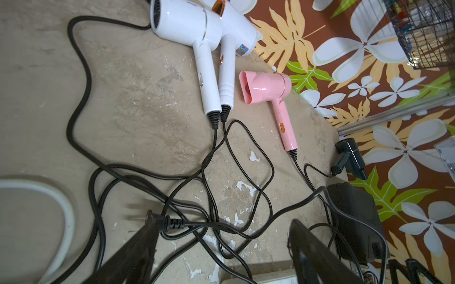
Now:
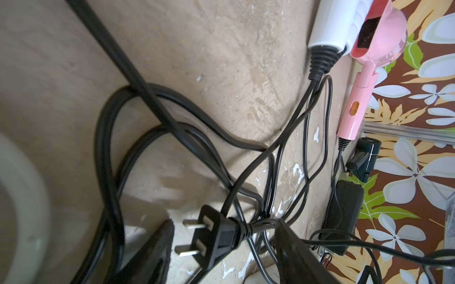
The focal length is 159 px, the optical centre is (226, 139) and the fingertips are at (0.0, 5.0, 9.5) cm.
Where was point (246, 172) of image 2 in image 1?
[174, 191]
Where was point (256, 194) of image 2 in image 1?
[197, 206]
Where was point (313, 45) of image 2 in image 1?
[206, 113]
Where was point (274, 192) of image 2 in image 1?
[216, 204]
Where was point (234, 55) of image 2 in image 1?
[151, 139]
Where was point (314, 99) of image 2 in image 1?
[224, 137]
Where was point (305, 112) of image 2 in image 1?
[216, 147]
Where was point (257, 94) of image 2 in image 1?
[175, 150]
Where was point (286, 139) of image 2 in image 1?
[207, 166]
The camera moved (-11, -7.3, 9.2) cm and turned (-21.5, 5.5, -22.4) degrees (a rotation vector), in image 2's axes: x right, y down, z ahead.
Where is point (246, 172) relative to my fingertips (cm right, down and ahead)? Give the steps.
Same point in image 1: (174, 191)
Lens distortion: small
With the camera's turn undone = (174, 191) rotated by (21.5, -5.5, 22.4) degrees = (154, 105)
Parallax in x = 154 − 246 = -92 px
Pixels from centre = 154 − 226 = -72 px
Depth = (focal length × move right − pixels from centre × move ahead) ÷ parallax = (159 × (-11) − (-72) × 9.2) ÷ (-92) = (-1749 − (-662.4)) ÷ (-92) = -1086.6 ÷ (-92) = 11.8 cm
Right of the camera = (x − centre x) × depth ÷ focal length = (246 − 226) × 11.8 ÷ 159 = 1.5 cm
Down from the camera = (y − centre y) × depth ÷ focal length = (172 − 139) × 11.8 ÷ 159 = 2.4 cm
Offset = (right, down, depth) − fingertips = (1.5, 2.4, 11.8) − (0.0, 5.0, 9.5) = (1.5, -2.6, 2.3) cm
Is that point where the fingertips would close? no
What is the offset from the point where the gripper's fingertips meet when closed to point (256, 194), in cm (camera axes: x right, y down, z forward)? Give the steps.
Same point in image 1: (197, 206)
Lens distortion: small
With the camera's turn undone = (197, 206) rotated by (21.5, -5.5, 22.4) degrees = (172, 127)
Parallax in x = 172 − 256 = -84 px
Pixels from centre = 172 − 226 = -54 px
Depth = (focal length × move right − pixels from centre × move ahead) ÷ parallax = (159 × (-11) − (-54) × 9.2) ÷ (-84) = (-1749 − (-496.8)) ÷ (-84) = -1252.2 ÷ (-84) = 14.9 cm
Right of the camera ≈ 2.8 cm
Down from the camera ≈ 4.8 cm
Offset = (right, down, depth) − fingertips = (2.8, 4.8, 14.9) − (0.0, 5.0, 9.5) = (2.8, -0.2, 5.4) cm
Is that point where the fingertips would close? no
